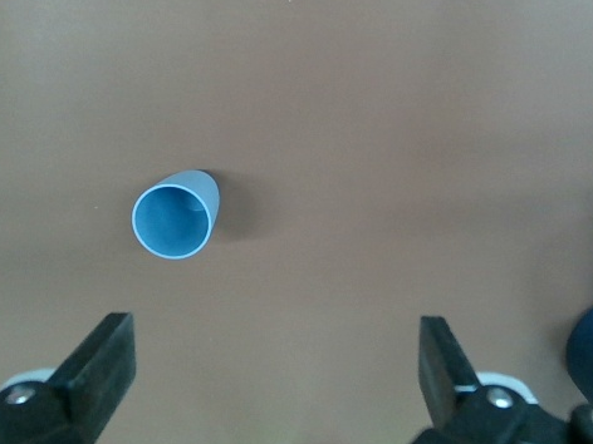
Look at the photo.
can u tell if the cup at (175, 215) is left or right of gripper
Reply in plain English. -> Should be left.
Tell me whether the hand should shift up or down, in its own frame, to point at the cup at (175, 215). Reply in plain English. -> Move down.
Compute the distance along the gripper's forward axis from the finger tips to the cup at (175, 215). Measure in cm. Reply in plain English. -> About 38.3 centimeters.
